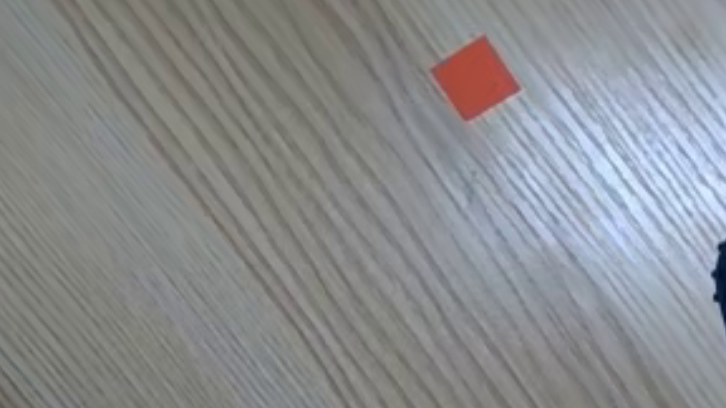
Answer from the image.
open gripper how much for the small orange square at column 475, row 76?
Around 0.8 inches
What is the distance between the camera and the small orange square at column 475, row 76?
Around 11.5 inches
